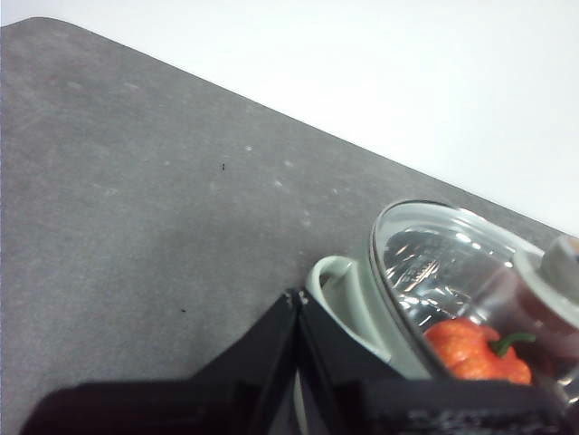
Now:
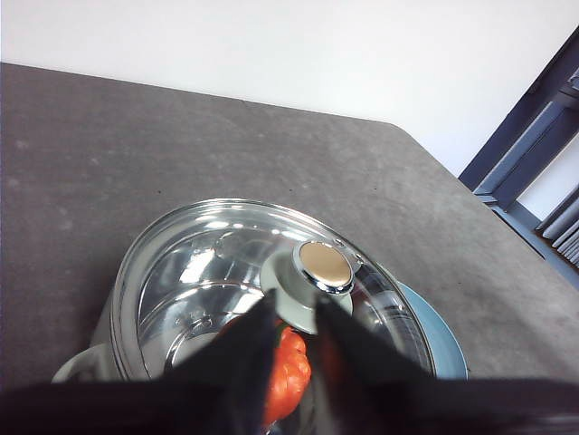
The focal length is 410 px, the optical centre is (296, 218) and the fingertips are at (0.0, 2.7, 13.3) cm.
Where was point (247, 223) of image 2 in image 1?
[484, 247]
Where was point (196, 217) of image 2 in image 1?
[446, 220]
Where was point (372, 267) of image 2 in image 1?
out of view
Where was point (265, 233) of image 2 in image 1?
[497, 264]
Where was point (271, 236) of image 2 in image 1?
[501, 269]
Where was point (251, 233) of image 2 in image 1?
[484, 261]
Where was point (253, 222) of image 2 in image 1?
[491, 249]
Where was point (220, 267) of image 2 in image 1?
[439, 291]
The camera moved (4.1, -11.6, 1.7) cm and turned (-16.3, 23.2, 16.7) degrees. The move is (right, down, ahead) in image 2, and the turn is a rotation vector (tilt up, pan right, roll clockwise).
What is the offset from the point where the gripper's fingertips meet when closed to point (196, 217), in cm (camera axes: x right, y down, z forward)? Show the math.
Match in image 1: (446, 220)
Lens distortion: small
Without the rotation = (446, 220) rotated by (16.3, -23.2, -16.7) degrees = (255, 84)
Parallax in y = 84 − 217 = -133 px
Pixels from centre = 84 − 218 = -134 px
Depth = (focal length × move down − pixels from centre × move ahead) / parallax = (410 × (-11.6) − (-134) × 1.7) / (-133) = (-4756 − (-227.8)) / (-133) = -4528.2 / (-133) = 34.0 cm
Right of the camera = (x − centre x) × depth / focal length = (196 − 296) × 34.0 / 410 = -8.3 cm
Down from the camera = (y − centre y) × depth / focal length = (217 − 218) × 34.0 / 410 = -0.1 cm
Offset = (right, down, depth) − fingertips = (-8.3, -0.1, 34.0) − (0.0, 2.7, 13.3) = (-8.3, -2.8, 20.7) cm
Would closing now pinch that exact spot? no
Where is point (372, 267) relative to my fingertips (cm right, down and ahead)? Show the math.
Match in image 1: out of view, so can't triangulate
Estimated depth ≈ 37.5 cm
Right of the camera = (x − centre x) × depth / focal length = (372 − 296) × 37.5 / 410 = 7.0 cm
Down from the camera = (y − centre y) × depth / focal length = (267 − 218) × 37.5 / 410 = 4.5 cm
Offset = (right, down, depth) − fingertips = (7.0, 4.5, 37.5) − (0.0, 2.7, 13.3) = (7.0, 1.8, 24.2) cm
Would closing now pinch that exact spot? no
